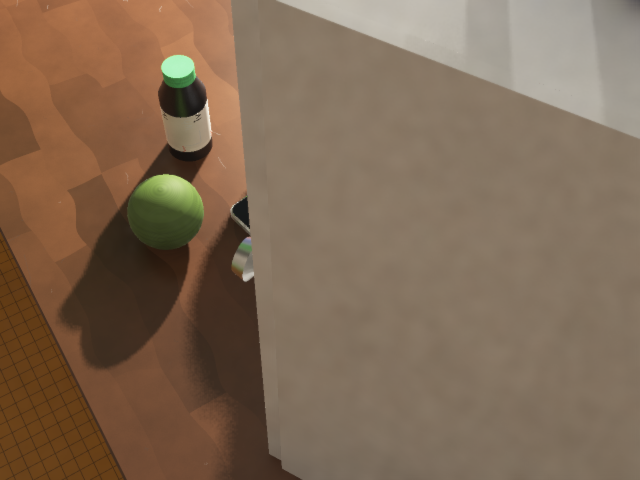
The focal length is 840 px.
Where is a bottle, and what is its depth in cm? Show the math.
Pixel: (184, 110)
Edges: (161, 112), (207, 104)
Span in the image = √((207 − 161)² + (112 − 104)²) = 47 px
True span ≈ 4.4 cm
Distance from the camera = focal length × true span ÷ span in the image = 840 × 4.4 ÷ 47 = 78.6 cm
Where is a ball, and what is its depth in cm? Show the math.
Pixel: (165, 212)
Edges: (127, 212), (203, 212)
Span in the image = 203 − 127 = 76 px
True span ≈ 6.8 cm
Distance from the camera = focal length × true span ÷ span in the image = 840 × 6.8 ÷ 76 = 75.2 cm
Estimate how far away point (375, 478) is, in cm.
58.7
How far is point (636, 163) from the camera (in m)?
0.260
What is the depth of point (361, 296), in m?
0.406
